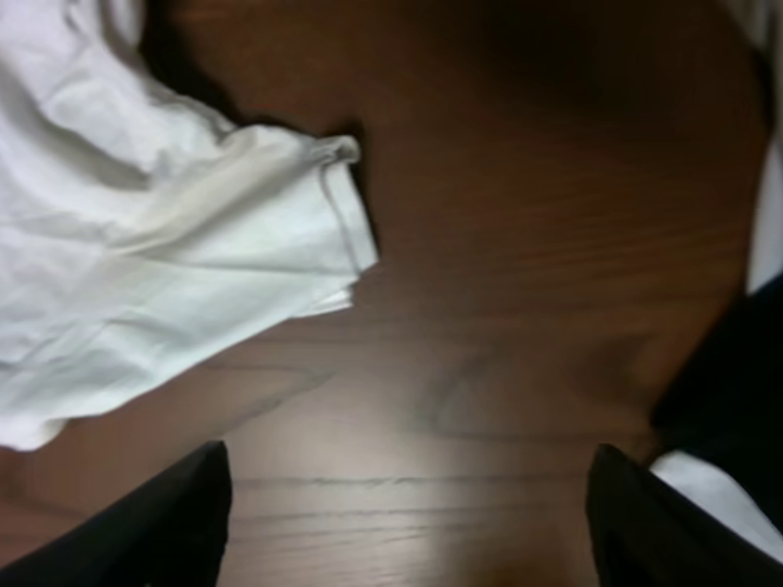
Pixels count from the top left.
Is there more horizontal room between the black cloth at (x=767, y=410) and the right edge of the photo than between it and the left edge?
Options: no | yes
Answer:
no
Would turning the camera right reduce the error in centring the white cloth at (x=150, y=229)?
Options: yes | no
Answer:
no
